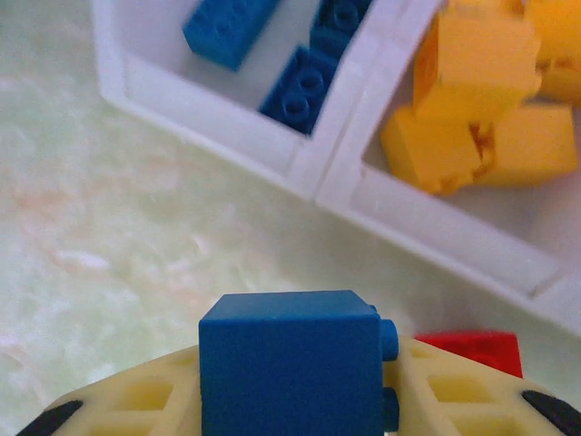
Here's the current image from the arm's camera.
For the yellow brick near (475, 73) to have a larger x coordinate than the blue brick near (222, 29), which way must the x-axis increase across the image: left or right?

right

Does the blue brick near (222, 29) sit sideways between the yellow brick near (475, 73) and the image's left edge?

yes

